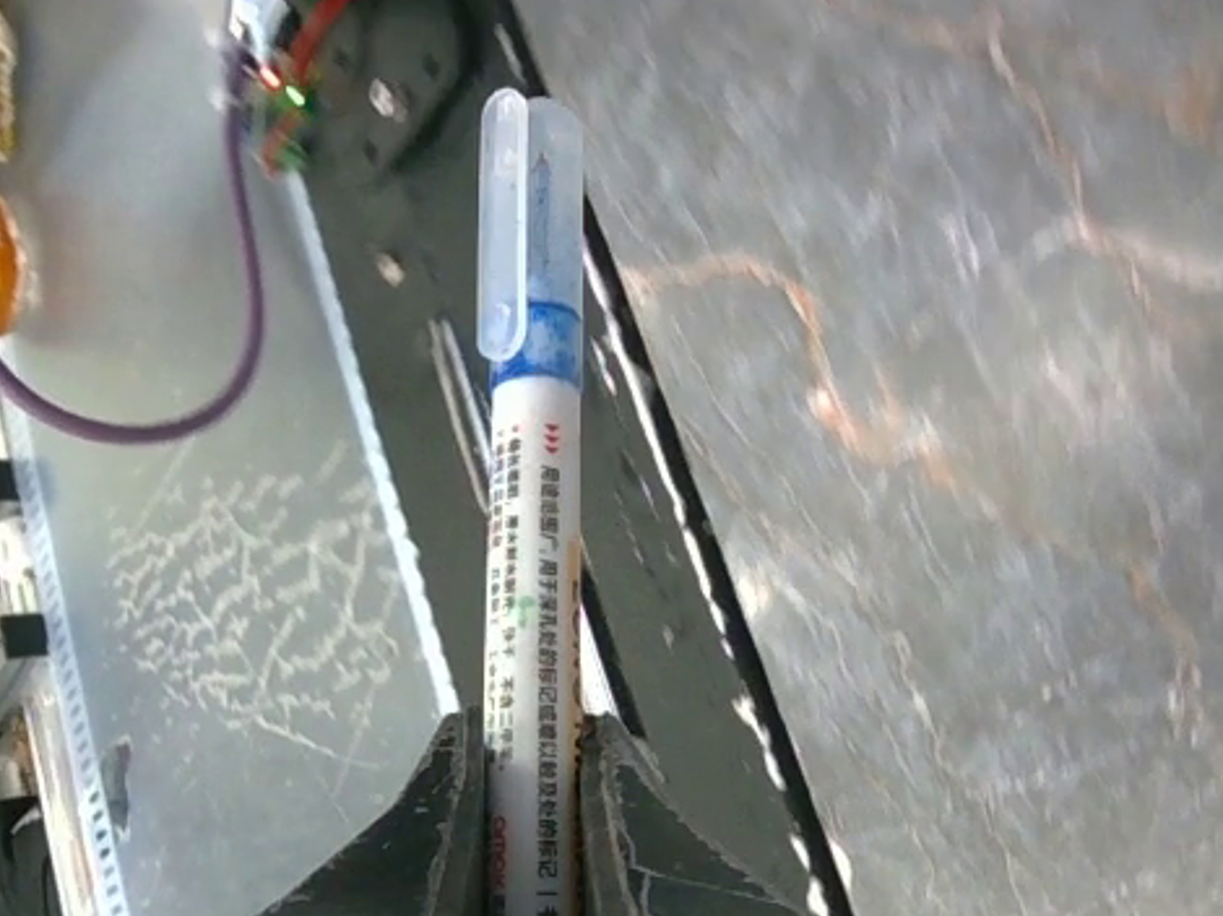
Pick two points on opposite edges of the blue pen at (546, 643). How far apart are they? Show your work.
Physical size: about 1.1 cm
Edge pixels: (488, 644), (579, 643)
Size in the image = sqrt((579 - 488)^2 + (644 - 643)^2) = 91 px
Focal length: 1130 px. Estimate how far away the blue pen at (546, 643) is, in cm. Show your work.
Distance = focal length * physical size / size in the image = 1130 * 1.1 / 91 = 13.7 cm
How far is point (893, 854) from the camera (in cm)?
25.7
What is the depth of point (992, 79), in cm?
22.7
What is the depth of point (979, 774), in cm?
24.0
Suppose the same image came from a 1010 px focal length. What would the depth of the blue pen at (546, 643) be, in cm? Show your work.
Distance = focal length * physical size / size in the image = 1010 * 1.1 / 91 = 12.2 cm
